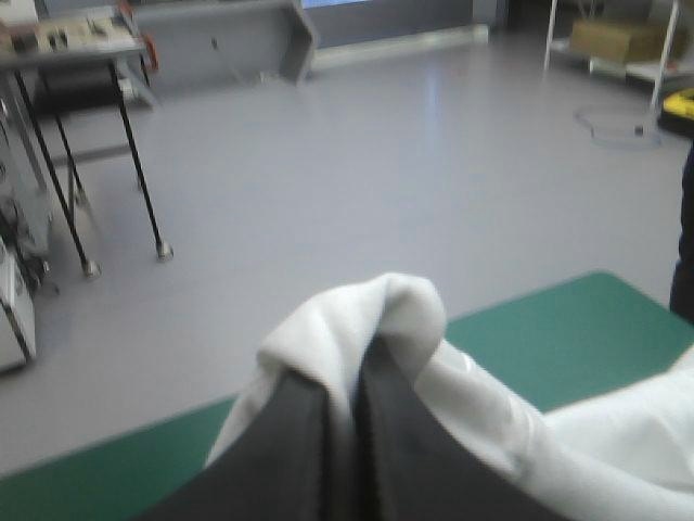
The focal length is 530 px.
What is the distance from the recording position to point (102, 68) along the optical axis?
2499 millimetres

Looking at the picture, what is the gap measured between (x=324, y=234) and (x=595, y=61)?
3.480 metres

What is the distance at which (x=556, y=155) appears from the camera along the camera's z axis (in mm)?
3563

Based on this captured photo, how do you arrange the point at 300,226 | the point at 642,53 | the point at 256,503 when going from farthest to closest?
1. the point at 642,53
2. the point at 300,226
3. the point at 256,503

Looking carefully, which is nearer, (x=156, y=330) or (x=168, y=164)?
(x=156, y=330)

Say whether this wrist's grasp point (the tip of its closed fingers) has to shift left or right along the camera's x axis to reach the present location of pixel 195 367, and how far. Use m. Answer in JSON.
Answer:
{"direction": "left", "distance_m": 0.577}

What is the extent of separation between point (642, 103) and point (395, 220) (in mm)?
2651

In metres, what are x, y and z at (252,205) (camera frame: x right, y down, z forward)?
(-0.546, -0.170, 3.236)

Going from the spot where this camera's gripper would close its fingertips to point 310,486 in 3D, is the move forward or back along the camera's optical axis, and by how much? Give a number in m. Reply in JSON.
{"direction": "back", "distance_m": 0.054}

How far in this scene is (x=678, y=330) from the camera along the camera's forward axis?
3.010 feet

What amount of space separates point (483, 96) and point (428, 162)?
4.721 ft

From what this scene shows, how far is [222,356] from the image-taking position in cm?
215.1

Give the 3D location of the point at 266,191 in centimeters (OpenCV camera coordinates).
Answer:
(-48.4, -26.8, 339.6)

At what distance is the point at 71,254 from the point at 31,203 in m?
0.334

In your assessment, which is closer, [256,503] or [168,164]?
[256,503]

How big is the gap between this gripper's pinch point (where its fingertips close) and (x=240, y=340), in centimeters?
218.6

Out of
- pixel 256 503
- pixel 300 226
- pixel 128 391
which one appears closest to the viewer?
pixel 256 503

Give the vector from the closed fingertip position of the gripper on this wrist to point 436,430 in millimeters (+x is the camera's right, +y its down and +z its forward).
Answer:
(12, -2, -40)

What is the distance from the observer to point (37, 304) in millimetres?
2555

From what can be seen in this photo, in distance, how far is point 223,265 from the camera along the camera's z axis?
270.4 centimetres

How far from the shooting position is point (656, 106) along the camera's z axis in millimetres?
4176

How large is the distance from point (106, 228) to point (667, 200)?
315.5 centimetres

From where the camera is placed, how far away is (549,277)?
7.970ft

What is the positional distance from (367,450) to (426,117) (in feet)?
14.382

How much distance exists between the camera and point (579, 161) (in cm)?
347.5

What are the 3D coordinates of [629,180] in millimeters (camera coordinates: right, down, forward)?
(1692, -314, 3193)

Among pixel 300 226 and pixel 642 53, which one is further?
pixel 642 53
